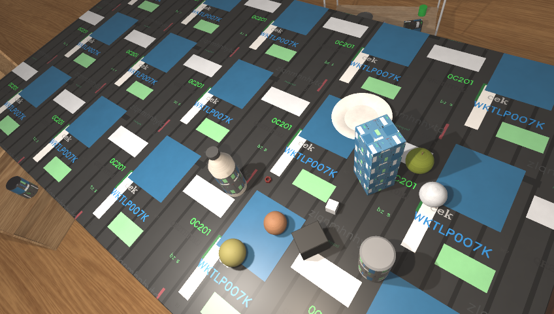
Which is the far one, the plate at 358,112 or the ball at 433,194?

the plate

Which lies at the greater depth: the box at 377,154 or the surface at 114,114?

the surface at 114,114

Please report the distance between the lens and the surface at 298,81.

approximately 1023 millimetres

